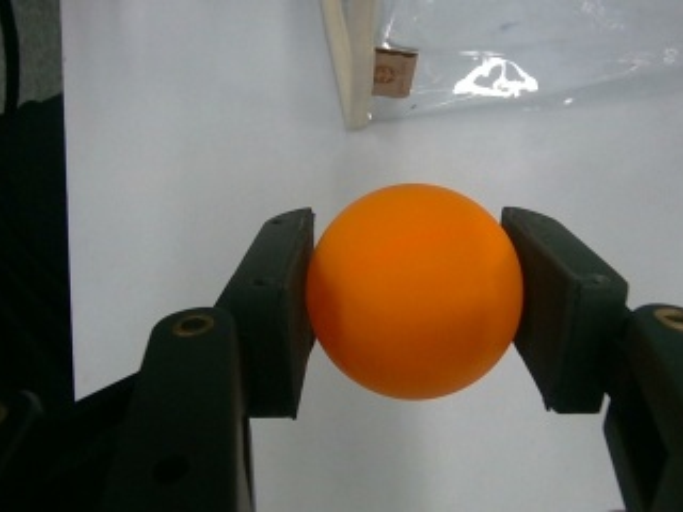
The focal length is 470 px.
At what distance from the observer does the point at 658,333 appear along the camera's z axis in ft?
0.21

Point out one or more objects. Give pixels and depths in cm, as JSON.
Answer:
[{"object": "orange ball", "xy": [413, 291], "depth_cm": 8.5}, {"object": "small tag", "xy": [389, 67], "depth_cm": 19.1}]

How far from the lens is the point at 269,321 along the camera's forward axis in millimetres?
78

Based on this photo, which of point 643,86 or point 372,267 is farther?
point 643,86

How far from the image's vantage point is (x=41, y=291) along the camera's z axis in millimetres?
362

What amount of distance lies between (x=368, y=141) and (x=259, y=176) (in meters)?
0.06

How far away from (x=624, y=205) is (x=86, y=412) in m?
0.23

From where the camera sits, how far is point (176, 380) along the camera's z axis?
0.06m

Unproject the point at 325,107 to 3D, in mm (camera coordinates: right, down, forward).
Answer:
(-8, -79, 247)

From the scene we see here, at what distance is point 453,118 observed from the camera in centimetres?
23.4

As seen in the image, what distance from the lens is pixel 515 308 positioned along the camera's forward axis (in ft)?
0.29

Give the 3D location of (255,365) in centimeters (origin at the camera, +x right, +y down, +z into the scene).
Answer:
(-1.5, 1.9, 8.1)

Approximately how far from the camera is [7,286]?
36.3 centimetres

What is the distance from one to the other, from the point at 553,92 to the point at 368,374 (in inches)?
7.88

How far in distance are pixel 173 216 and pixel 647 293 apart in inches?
9.56

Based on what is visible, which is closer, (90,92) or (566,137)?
(566,137)

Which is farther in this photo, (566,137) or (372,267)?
(566,137)

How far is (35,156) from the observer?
0.38m
